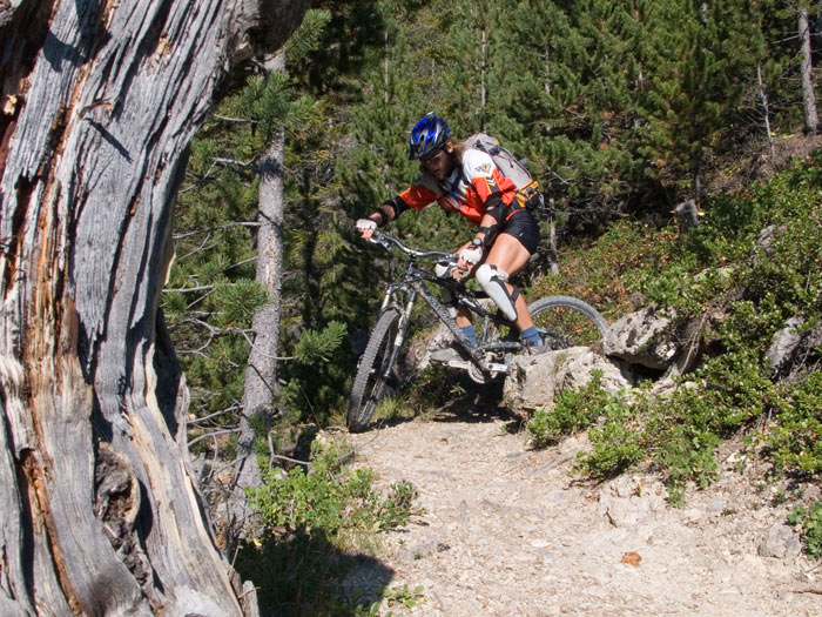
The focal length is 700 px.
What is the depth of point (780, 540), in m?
3.584
